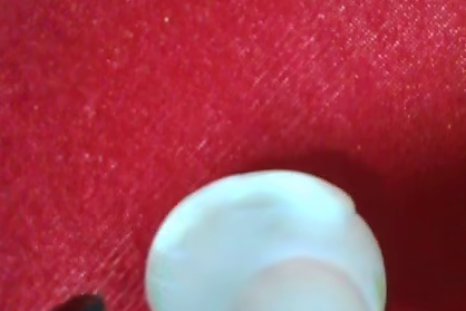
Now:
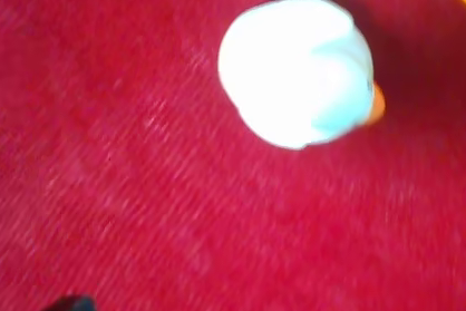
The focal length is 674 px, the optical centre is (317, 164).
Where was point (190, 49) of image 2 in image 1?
[109, 235]
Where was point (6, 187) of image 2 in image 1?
out of view
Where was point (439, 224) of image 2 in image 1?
out of view
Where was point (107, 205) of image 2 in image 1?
out of view
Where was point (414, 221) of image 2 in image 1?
out of view
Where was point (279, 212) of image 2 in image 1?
out of view
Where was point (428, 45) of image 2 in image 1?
out of view
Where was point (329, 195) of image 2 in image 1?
out of view
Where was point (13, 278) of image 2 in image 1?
out of view
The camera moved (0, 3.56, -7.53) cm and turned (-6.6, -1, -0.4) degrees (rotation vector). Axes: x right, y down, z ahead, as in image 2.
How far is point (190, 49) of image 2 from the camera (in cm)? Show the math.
In image 1: (109, 235)
Lens distortion: small
Without the rotation = (109, 235) rotated by (6.6, 1, 0.4) degrees = (123, 156)
Disparity in y = 156 - 49 = 107 px
Pixels from centre = 156 - 164 = -8 px
Depth = (focal length * move down - pixels from centre * move ahead) / disparity = (674 * 3.56 - (-8) * (-7.53)) / 107 = (2399.44 - 60.24) / 107 = 2339.2 / 107 = 21.9 cm
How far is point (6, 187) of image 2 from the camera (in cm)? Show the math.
In image 1: out of view, so can't triangulate
Estimated depth: about 23.1 cm
